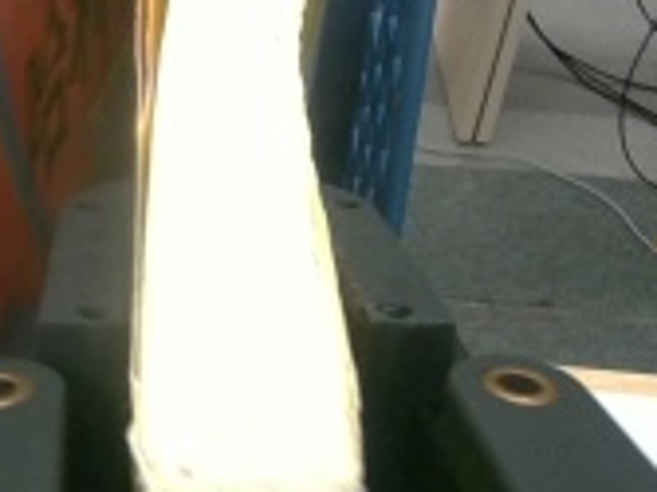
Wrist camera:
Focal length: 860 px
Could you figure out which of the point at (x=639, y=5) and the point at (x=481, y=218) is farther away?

point at (x=639, y=5)

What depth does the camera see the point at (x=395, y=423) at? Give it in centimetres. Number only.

8

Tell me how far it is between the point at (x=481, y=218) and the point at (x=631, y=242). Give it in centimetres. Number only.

24

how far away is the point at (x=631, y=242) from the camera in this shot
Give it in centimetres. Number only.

155

